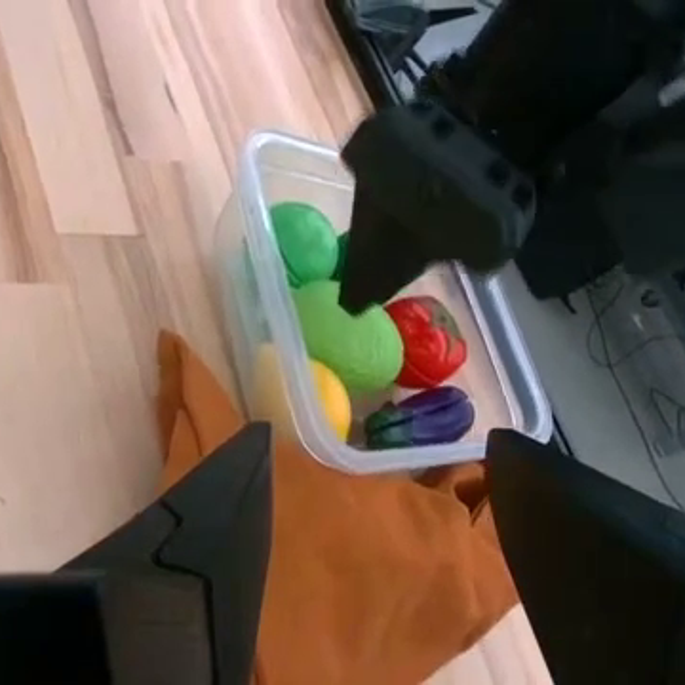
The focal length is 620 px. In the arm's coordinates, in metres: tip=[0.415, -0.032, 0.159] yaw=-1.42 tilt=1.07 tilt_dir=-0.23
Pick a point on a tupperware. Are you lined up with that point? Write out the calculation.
Tupperware: at (522, 389)
Where the gripper would land if lowered vertically: (91, 610)
Offset right in the picture ≈ 0.197 m
Offset up in the picture ≈ 0.130 m
Picture right, in the arm's axes = (cos(yaw), sin(yaw)) = (cos(-1.42), sin(-1.42)) = (0.150, -0.989)
Picture up, in the arm's axes = (-sin(yaw), cos(yaw)) = (0.989, 0.150)
Move = offset right × picture right + offset up × picture up = 0.197 × (0.150, -0.989) + 0.130 × (0.989, 0.150) = (0.158, -0.175) m
Goal = tip + move = (0.415, -0.032) + (0.158, -0.175) = (0.573, -0.207) m
Distance to move = √(0.158² + (-0.175)²) = 0.236 m
Lined up (within 0.02 m)? 0.236 ≥ 0.02, so no
